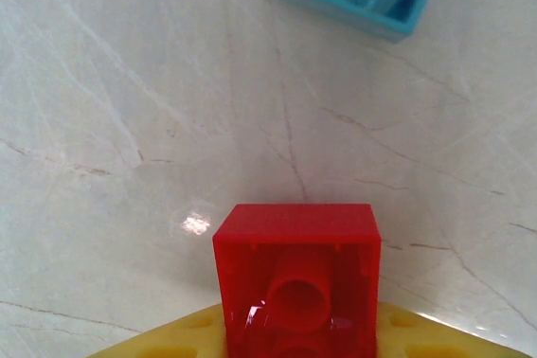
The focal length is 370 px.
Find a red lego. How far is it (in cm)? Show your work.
Position in the image: (297, 264)
Opposite edges: (223, 307), (376, 307)
Span in the image = 376 − 223 = 153 px
Real span ≈ 3.0 cm
Distance from the camera = focal length × real span ÷ span in the image = 370 × 3.0 ÷ 153 = 7.3 cm
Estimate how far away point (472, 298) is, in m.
0.096
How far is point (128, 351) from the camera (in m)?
0.067
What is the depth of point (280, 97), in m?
0.088
